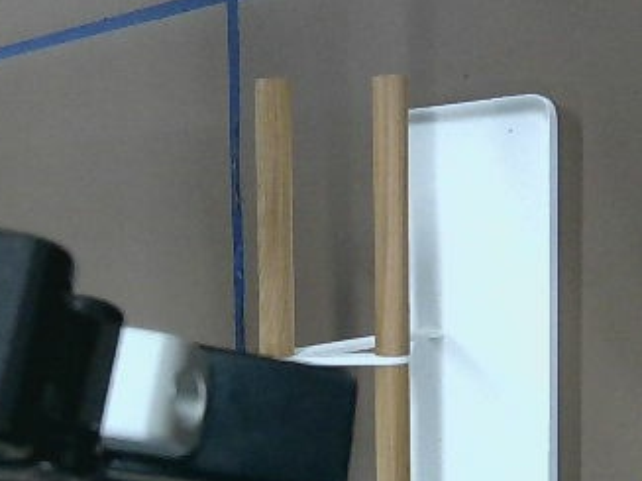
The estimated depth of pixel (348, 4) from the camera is 0.539 metres.
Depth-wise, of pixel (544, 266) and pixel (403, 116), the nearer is pixel (403, 116).
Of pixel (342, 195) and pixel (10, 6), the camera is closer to pixel (342, 195).
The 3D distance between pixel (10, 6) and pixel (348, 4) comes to 0.368 metres.
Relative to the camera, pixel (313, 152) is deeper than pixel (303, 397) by 0.390 metres.
